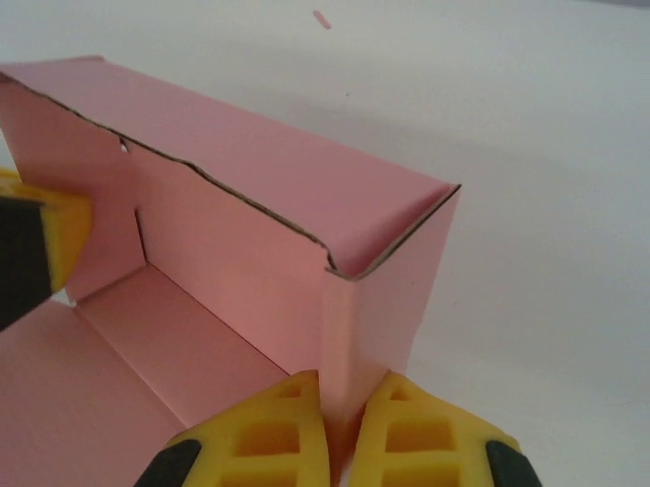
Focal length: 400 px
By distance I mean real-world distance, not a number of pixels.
The distance from the point at column 265, row 403 to the point at column 464, row 298 is 23 centimeters.
From the lens, the point at column 464, row 298 is about 28 centimeters away.
Out of the point at column 265, row 403 and the point at column 619, row 349, closest to the camera is the point at column 265, row 403.
The image puts the point at column 159, row 35 at a depth of 40 centimeters.
From where the picture was taken, the point at column 297, row 56 is about 38 centimeters away.
The depth of the point at column 387, row 457 is 6 centimeters.
The depth of the point at column 360, row 212 is 7 centimeters.
